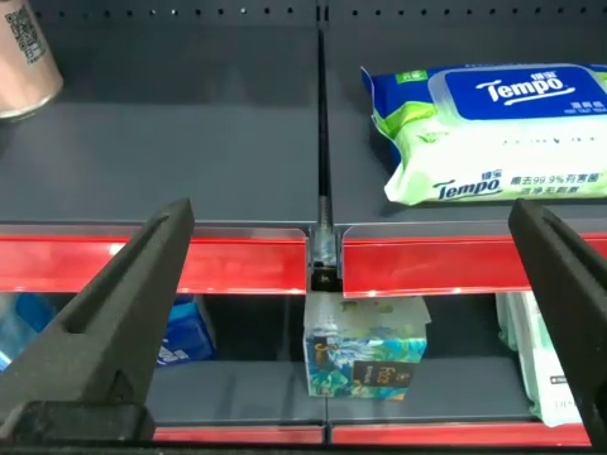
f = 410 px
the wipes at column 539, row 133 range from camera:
25 cm
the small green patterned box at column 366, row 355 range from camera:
49 cm
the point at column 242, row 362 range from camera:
65 cm
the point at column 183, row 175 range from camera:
30 cm
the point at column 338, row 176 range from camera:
30 cm
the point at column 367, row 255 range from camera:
27 cm
